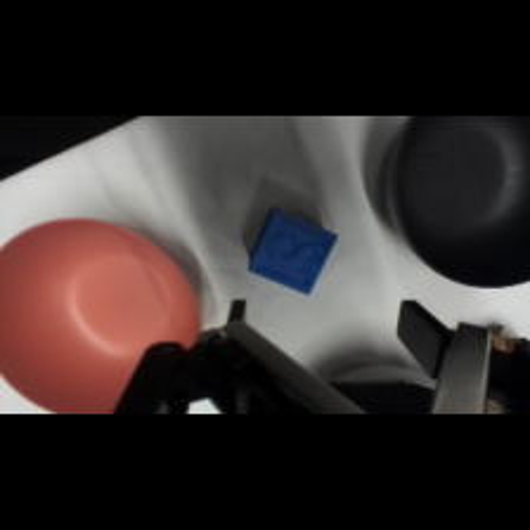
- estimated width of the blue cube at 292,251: 0.057 metres
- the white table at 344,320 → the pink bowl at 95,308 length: 0.245 metres
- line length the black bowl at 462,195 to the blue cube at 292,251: 0.175 metres
